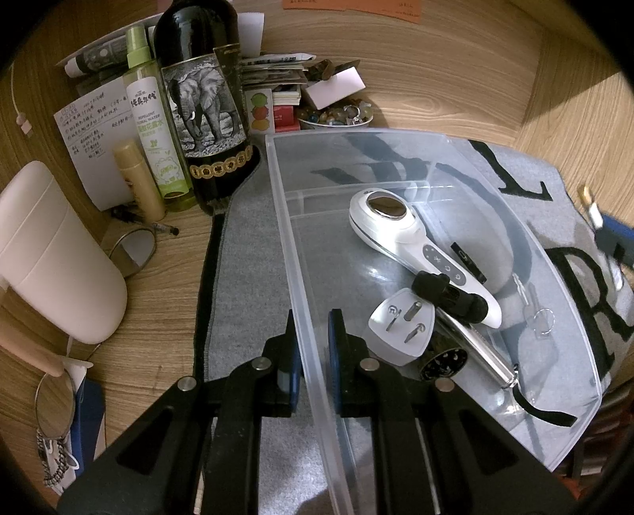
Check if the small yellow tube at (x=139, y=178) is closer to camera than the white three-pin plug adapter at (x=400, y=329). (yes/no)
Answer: No
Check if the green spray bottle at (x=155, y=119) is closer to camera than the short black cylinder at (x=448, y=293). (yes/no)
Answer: No
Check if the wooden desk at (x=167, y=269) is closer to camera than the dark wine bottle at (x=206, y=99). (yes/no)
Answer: No
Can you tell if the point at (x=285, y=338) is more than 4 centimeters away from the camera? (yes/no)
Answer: Yes
